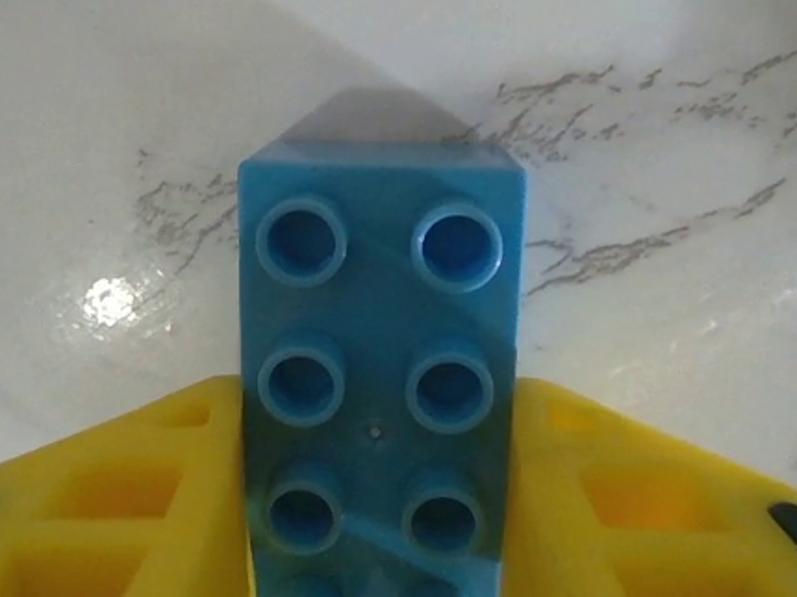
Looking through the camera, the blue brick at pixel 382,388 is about 0.08 m away.
